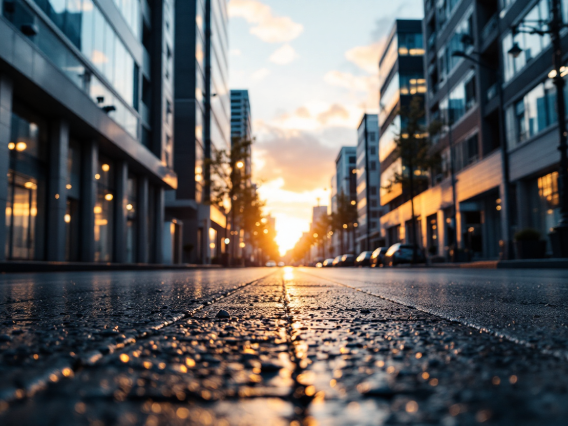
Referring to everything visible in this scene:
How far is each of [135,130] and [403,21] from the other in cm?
3647

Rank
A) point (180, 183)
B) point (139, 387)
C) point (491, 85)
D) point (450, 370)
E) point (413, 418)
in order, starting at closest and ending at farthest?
point (413, 418) < point (139, 387) < point (450, 370) < point (491, 85) < point (180, 183)

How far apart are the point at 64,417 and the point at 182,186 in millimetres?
47538

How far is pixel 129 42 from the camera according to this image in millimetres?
27858

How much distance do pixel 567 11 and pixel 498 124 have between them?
9.91 meters

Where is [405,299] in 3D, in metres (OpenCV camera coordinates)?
(0.80, 0.57, 3.40)

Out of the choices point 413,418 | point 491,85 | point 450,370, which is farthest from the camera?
point 491,85

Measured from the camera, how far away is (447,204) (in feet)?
122

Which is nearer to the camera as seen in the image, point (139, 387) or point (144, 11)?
point (139, 387)

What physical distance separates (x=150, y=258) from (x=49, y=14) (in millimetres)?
18703

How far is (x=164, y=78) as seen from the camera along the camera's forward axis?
34.4m

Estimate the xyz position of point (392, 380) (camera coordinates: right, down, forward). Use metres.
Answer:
(0.19, 0.30, 0.92)

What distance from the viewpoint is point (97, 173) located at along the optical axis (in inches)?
945

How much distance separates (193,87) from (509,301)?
48.0 meters

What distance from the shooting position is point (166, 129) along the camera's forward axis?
37217 mm

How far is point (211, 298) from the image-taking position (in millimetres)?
3381

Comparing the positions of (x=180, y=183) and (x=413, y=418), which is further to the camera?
(x=180, y=183)

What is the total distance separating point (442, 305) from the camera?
2.85 meters

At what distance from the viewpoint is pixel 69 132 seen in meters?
21.3

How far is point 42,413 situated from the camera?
669 mm

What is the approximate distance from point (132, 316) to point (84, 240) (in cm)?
2055

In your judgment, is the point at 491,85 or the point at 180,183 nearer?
the point at 491,85

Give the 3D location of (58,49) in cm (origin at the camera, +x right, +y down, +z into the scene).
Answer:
(-825, -598, 1869)
